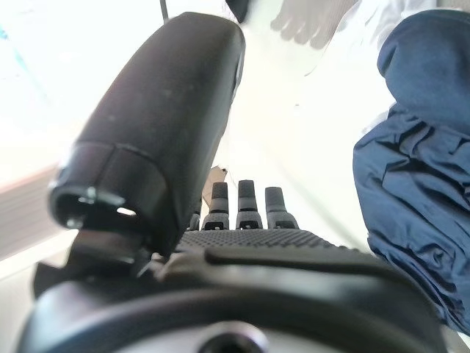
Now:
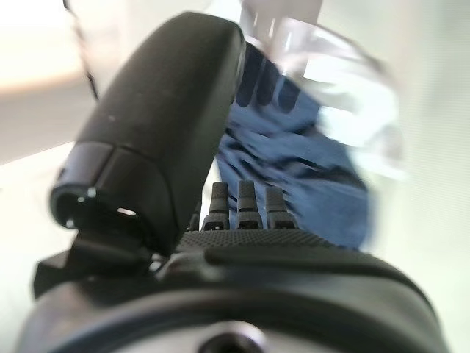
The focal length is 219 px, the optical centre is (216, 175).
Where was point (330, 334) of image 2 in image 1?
on the gripper
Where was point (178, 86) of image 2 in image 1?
on the gripper
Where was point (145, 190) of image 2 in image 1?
on the gripper
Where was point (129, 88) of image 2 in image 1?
on the gripper
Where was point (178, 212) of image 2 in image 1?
on the gripper
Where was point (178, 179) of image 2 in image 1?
on the gripper
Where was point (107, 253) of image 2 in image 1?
on the gripper
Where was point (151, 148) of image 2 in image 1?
on the gripper
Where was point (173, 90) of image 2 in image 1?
on the gripper
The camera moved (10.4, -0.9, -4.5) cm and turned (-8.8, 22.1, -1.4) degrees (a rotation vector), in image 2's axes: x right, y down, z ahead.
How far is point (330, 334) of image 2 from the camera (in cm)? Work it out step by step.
Match in image 1: it moves with the camera, so can't triangulate
Depth by eye ≈ 4.9 cm
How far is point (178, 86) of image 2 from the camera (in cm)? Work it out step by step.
Match in image 1: it moves with the camera, so can't triangulate
Depth by eye ≈ 6.3 cm
